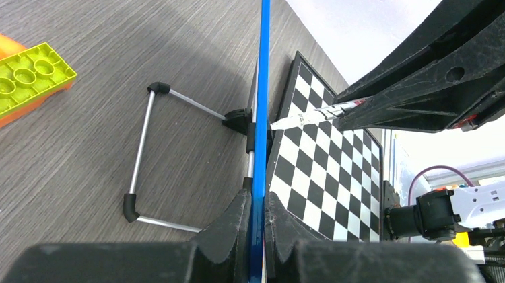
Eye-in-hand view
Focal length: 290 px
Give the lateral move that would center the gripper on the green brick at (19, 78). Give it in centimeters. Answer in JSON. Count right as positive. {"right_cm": -17.6}
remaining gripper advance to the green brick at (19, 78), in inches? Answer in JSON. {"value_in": 4.0}
